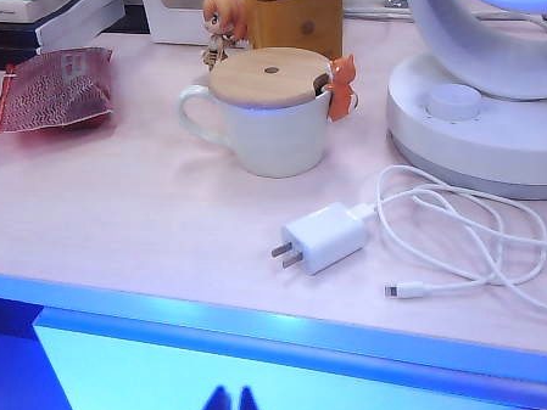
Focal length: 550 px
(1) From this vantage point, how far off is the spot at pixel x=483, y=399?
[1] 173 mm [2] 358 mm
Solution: 2
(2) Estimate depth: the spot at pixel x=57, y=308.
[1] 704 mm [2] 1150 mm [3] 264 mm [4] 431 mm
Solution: 4
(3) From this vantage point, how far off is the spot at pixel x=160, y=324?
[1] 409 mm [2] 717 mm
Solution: 1
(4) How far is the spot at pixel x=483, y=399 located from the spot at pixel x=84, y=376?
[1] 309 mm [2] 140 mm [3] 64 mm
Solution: 1
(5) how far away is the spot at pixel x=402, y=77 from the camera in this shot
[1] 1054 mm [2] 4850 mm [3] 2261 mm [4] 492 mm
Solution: 4
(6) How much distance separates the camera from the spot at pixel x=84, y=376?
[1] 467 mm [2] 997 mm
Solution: 1
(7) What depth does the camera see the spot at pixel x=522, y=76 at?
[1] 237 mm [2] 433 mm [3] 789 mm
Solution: 2
